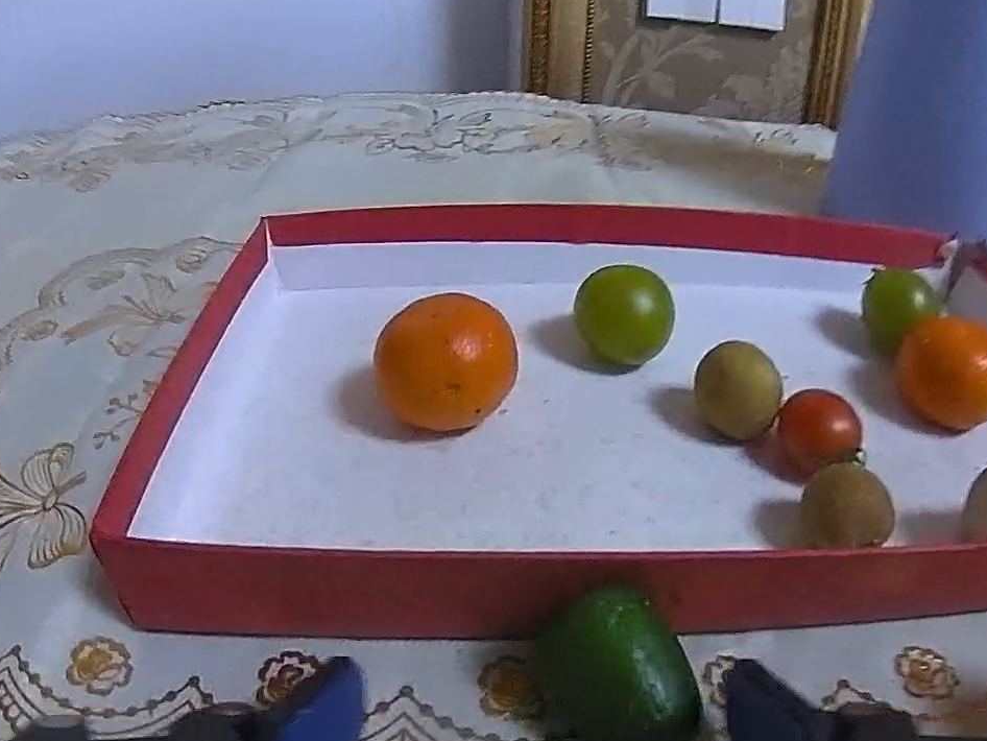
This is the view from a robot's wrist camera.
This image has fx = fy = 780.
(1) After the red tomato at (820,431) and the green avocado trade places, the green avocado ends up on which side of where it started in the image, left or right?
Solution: Right
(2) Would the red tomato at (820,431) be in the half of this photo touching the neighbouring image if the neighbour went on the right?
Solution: Yes
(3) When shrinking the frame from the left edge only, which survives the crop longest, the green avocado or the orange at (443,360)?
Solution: The green avocado
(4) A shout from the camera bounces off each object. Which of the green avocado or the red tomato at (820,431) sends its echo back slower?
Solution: The red tomato
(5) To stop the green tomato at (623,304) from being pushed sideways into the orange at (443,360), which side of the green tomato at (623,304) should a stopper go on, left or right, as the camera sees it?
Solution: Left
